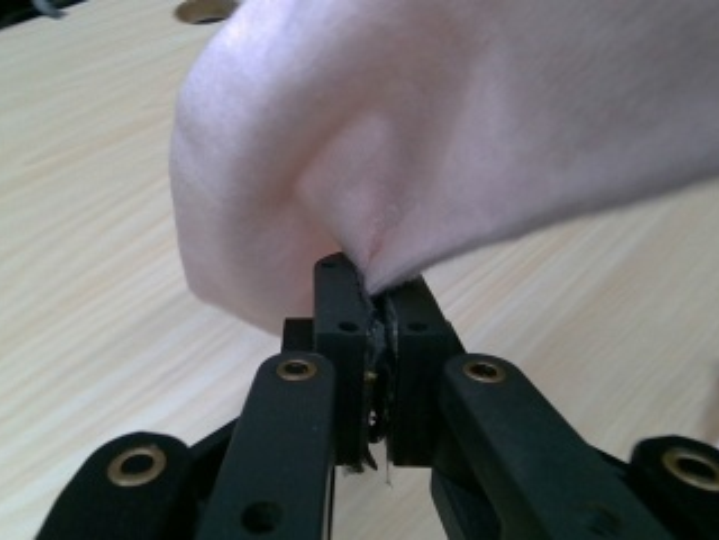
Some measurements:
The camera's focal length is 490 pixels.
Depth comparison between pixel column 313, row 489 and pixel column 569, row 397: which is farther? Pixel column 569, row 397.
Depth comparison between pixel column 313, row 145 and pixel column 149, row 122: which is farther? Pixel column 149, row 122.
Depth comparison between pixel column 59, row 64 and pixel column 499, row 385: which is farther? Pixel column 59, row 64.
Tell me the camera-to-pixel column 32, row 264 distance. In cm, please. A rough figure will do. Approx. 20 cm.
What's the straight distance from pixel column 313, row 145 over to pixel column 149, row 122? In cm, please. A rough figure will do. Approx. 22 cm.
